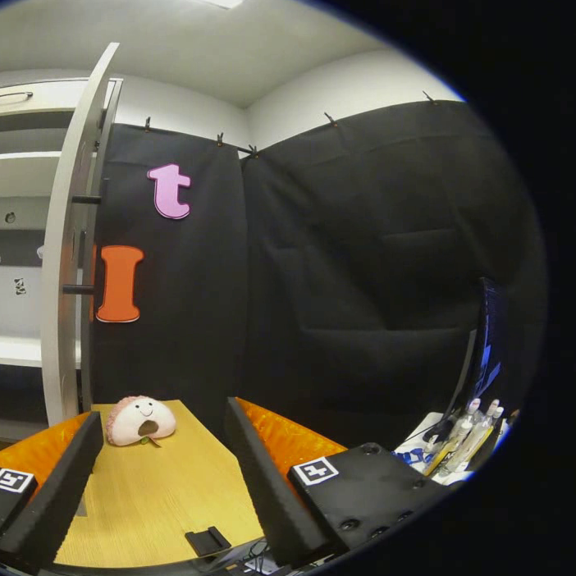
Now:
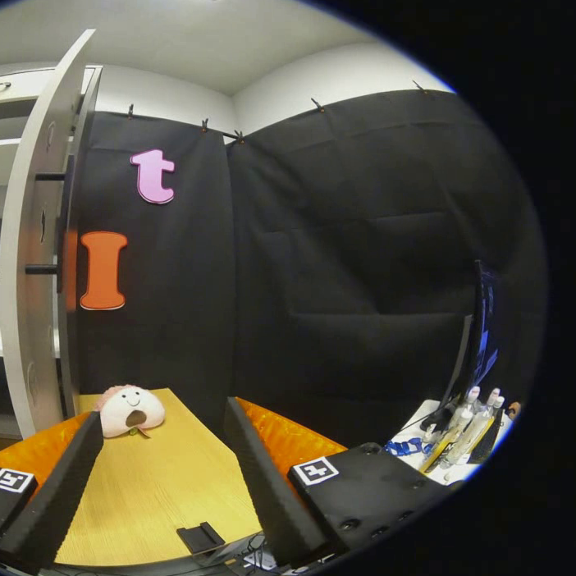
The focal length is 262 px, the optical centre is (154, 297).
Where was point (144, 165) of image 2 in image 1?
[161, 180]
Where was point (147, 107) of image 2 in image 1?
[164, 120]
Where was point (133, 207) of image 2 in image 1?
[150, 221]
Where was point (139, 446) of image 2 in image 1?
[150, 455]
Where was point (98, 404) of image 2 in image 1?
[112, 414]
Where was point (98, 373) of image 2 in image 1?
[112, 384]
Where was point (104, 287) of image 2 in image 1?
[120, 300]
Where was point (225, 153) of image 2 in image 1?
[239, 167]
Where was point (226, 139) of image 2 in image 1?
[240, 153]
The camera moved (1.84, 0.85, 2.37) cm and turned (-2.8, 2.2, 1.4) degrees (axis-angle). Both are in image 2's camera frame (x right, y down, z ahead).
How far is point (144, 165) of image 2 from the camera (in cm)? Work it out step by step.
Same point in image 1: (161, 180)
Lens distortion: too large to triangulate
Estimated depth ~ 101.5 cm
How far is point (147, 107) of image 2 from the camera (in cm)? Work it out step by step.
Same point in image 1: (164, 120)
Lens distortion: too large to triangulate
Estimated depth ~ 132.2 cm
